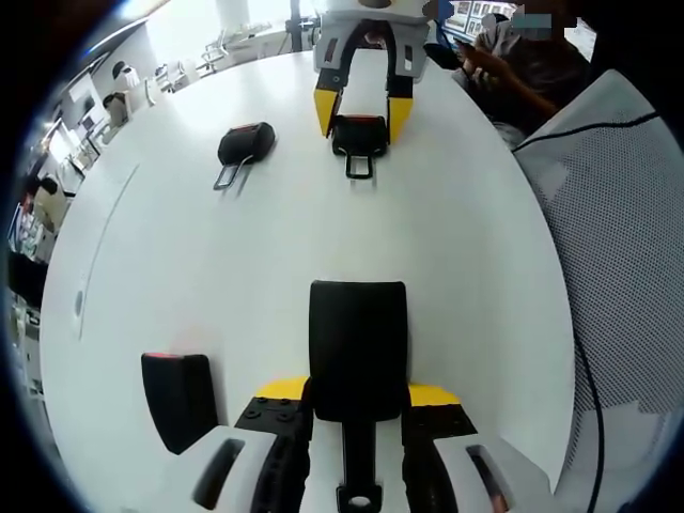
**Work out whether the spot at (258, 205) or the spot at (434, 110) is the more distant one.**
the spot at (434, 110)

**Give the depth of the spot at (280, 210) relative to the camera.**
159 millimetres

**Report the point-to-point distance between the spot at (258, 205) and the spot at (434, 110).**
245 millimetres

